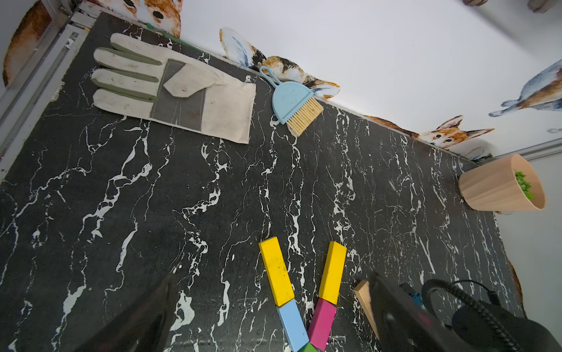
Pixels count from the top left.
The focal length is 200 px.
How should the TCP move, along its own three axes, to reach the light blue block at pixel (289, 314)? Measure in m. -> It's 0.022 m right, 0.222 m down and 0.109 m forward in the gripper's frame.
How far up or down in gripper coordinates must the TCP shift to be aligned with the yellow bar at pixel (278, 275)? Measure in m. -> The gripper's vertical error to the yellow bar at pixel (278, 275), expressed in its own frame, is 0.183 m down.
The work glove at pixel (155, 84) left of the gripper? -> Yes.
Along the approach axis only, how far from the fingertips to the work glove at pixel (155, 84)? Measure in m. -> 0.287 m in the pointing direction.
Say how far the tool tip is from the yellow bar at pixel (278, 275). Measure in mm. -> The gap is 230 mm.
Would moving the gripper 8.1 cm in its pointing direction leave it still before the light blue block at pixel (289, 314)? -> Yes.
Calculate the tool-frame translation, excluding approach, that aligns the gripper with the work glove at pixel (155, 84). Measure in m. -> In the end effector's frame, pointing the fingers straight at the work glove at pixel (155, 84) calls for a shift of 0.197 m left and 0.061 m up.
